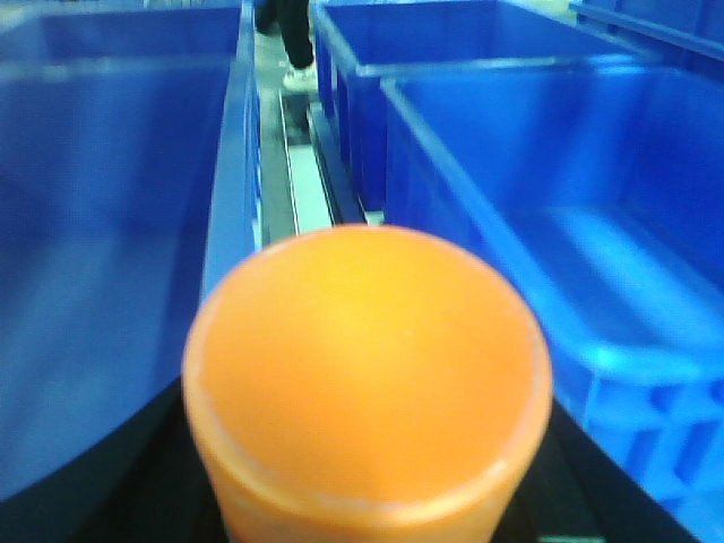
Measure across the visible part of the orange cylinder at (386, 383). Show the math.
Actual span ≈ 4.9 cm
Edges: (182, 383), (551, 383)
Span in pixels = 551 - 182 = 369 px
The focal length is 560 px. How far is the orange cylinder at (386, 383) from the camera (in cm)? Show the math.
Depth = focal length * actual span / span in pixels = 560 * 4.9 / 369 = 7.4 cm
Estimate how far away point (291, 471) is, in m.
0.064
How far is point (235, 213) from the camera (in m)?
0.283
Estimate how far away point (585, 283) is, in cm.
53.3
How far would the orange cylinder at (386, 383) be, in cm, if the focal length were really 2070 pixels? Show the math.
Depth = focal length * actual span / span in pixels = 2070 * 4.9 / 369 = 27.5 cm
